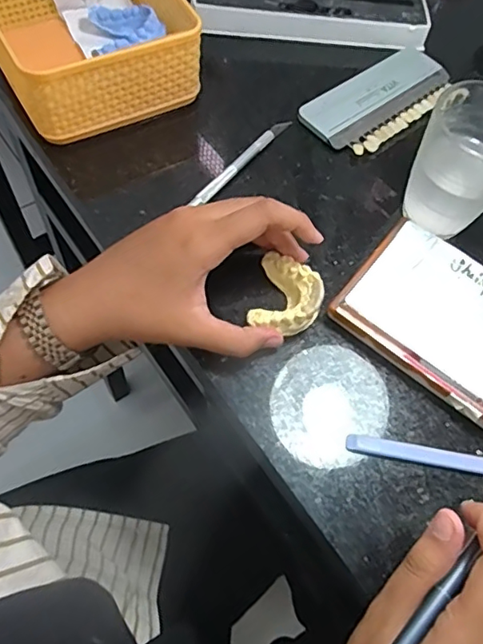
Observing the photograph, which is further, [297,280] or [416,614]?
[297,280]

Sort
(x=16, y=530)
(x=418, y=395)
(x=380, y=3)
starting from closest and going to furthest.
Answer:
1. (x=16, y=530)
2. (x=418, y=395)
3. (x=380, y=3)

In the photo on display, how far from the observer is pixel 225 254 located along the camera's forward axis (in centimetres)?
30.0

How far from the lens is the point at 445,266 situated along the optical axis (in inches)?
13.65

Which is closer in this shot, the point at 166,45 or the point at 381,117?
the point at 166,45

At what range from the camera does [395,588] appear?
242 mm

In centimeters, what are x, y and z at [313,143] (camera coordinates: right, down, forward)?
(5.6, -14.0, 41.5)

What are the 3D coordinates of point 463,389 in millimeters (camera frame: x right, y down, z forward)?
(129, 39, 313)

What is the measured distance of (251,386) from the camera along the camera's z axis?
324mm

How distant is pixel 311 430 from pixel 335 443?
1.5 cm

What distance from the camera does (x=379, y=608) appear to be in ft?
0.799

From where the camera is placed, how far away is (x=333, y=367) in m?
0.333

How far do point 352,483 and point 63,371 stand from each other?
0.179 meters

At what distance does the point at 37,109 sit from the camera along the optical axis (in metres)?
0.358

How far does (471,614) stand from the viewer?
0.216 metres

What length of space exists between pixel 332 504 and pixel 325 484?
11 millimetres

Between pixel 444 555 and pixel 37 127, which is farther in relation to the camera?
pixel 37 127

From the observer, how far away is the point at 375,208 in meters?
0.393

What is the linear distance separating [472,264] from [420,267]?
0.037 m

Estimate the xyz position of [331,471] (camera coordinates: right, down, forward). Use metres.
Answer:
(0.050, 0.082, 0.305)

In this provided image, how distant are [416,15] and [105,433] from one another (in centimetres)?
90.0

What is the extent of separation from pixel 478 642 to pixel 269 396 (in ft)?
0.504

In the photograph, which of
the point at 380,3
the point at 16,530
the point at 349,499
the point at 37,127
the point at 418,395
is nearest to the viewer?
the point at 16,530
